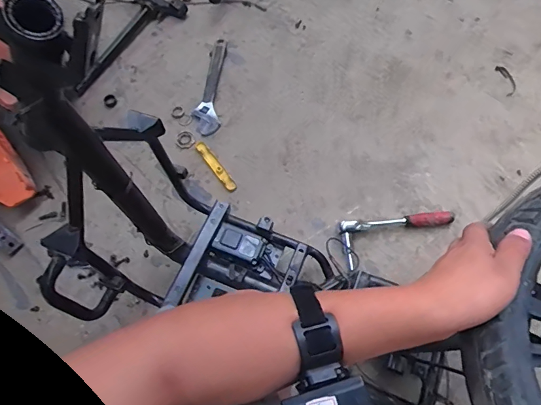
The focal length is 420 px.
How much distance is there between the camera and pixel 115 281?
63.2 centimetres

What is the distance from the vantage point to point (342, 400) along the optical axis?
1.074 ft

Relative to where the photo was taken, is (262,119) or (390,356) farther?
(262,119)

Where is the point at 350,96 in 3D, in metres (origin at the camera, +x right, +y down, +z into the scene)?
(0.201, -0.266, 1.048)

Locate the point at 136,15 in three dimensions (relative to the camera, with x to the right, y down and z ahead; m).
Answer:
(-0.345, -0.481, 1.064)

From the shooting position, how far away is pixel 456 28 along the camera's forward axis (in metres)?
1.14

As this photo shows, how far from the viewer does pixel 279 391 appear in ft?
1.17

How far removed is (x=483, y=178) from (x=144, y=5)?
0.92 m

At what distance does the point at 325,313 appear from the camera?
1.132ft

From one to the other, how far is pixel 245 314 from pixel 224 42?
2.922 feet

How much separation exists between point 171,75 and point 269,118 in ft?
0.90

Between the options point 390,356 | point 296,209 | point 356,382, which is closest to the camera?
point 356,382

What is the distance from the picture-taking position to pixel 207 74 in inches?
40.72

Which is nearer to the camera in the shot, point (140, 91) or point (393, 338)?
point (393, 338)

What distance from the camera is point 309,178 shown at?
93.6 cm

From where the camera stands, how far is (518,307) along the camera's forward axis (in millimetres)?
376

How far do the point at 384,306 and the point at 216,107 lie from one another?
75.9 centimetres

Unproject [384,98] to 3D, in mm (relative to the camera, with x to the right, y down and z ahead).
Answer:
(284, -259, 1048)

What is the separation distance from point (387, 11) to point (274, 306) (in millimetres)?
1076

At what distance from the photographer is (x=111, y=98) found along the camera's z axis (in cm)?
98.0

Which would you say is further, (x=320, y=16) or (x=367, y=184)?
(x=320, y=16)

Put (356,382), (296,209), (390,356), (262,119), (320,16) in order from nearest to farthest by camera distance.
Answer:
(356,382), (390,356), (296,209), (262,119), (320,16)

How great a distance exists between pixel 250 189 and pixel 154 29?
51.9 cm
